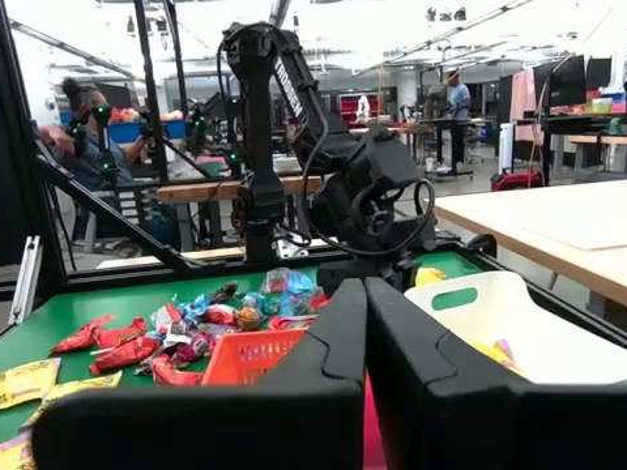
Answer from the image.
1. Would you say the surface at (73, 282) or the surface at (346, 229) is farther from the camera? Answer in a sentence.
The surface at (73, 282) is the farther one.
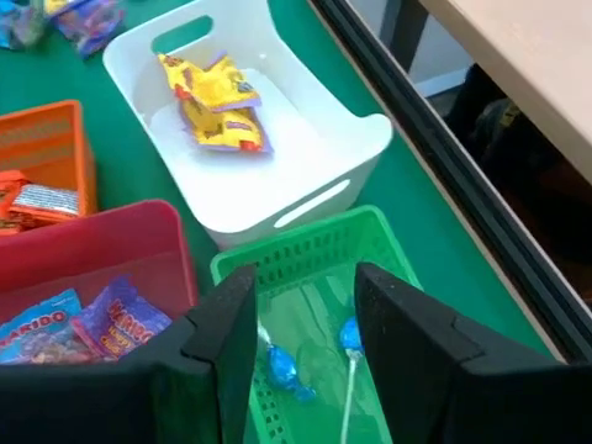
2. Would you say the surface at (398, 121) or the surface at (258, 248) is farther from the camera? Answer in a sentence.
The surface at (398, 121) is the farther one.
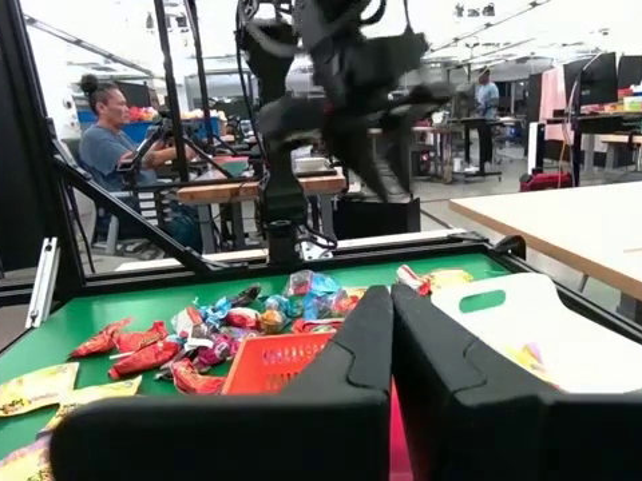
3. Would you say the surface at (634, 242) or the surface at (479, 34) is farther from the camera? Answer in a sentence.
The surface at (479, 34) is the farther one.
